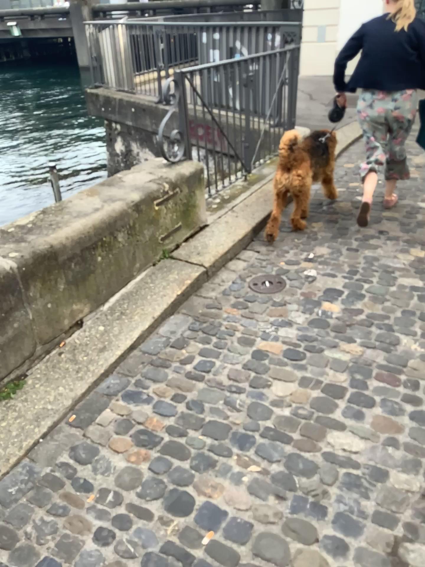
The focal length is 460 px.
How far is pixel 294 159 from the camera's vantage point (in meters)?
3.09

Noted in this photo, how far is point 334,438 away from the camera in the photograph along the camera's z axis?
1768 mm

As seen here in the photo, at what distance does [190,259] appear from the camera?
304 cm

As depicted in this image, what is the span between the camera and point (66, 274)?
2299mm

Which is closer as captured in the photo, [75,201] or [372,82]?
[75,201]

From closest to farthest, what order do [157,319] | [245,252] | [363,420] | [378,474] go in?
1. [378,474]
2. [363,420]
3. [157,319]
4. [245,252]

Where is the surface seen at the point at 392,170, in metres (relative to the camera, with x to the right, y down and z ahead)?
(1.34, -0.80, 3.45)

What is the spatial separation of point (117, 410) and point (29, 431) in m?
0.37

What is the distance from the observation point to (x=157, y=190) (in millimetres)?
2883

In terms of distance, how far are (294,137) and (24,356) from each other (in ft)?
7.02

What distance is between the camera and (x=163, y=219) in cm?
302

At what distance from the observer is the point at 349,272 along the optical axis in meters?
2.85

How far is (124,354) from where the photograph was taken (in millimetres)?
2320

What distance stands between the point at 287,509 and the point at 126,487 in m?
0.58

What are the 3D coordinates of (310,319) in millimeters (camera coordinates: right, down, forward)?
(523, 221, 2463)

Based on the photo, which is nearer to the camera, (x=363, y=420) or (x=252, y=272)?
(x=363, y=420)

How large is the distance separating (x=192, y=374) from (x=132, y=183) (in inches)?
52.3

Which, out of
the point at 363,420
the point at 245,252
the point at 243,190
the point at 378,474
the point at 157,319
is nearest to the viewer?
the point at 378,474

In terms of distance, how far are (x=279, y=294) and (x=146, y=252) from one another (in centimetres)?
88

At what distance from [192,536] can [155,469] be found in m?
0.31

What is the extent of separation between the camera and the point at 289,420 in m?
1.87

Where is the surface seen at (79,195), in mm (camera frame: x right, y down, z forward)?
(-772, -482, 2709)
